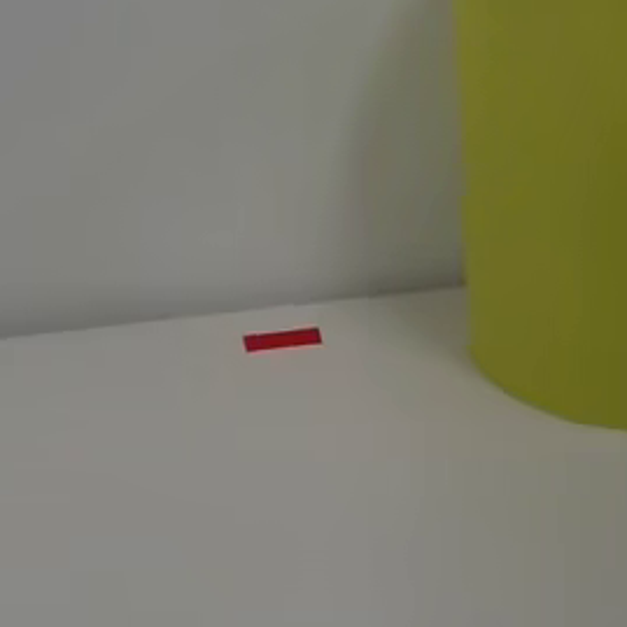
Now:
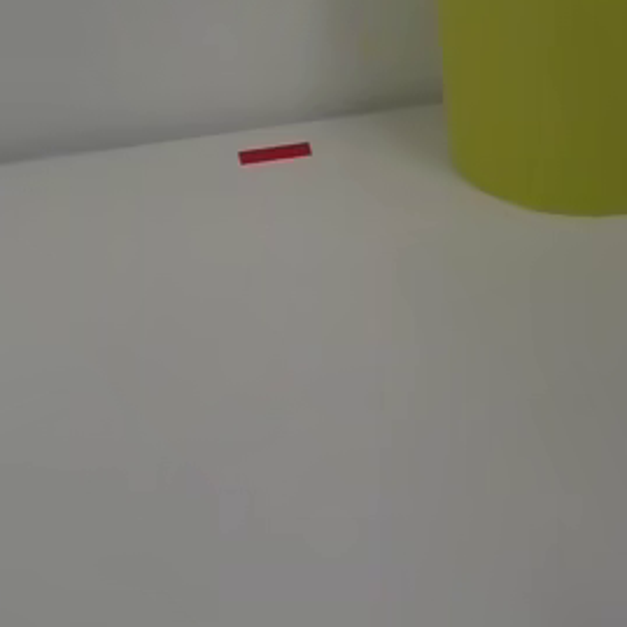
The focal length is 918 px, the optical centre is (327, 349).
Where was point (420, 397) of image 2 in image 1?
out of view
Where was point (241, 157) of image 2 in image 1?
[245, 342]
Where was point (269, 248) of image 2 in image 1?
[276, 455]
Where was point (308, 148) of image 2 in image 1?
[318, 334]
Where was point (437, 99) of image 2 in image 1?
[452, 283]
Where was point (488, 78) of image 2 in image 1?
[517, 283]
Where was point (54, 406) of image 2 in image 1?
out of view
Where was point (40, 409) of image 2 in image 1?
out of view
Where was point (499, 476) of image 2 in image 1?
out of view
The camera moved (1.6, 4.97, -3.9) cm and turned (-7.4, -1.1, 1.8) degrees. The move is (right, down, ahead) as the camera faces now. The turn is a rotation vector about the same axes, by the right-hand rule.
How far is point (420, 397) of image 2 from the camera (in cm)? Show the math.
Same point in image 1: out of view, so can't triangulate
Depth by eye ≈ 39.6 cm
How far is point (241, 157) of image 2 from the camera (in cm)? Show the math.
Same point in image 1: (245, 342)
Lens distortion: small
With the camera's turn undone = (245, 342) rotated by (7.4, 1.1, -1.8) degrees = (260, 225)
Shift in y = 225 − 157 = 68 px
Pixels from centre = 225 − 349 = -124 px
Depth = (focal length × move down − pixels from centre × move ahead) ÷ shift = (918 × 4.97 − (-124) × (-3.9)) ÷ 68 = (4562.46 − 483.6) ÷ 68 = 4078.86 ÷ 68 = 60.0 cm
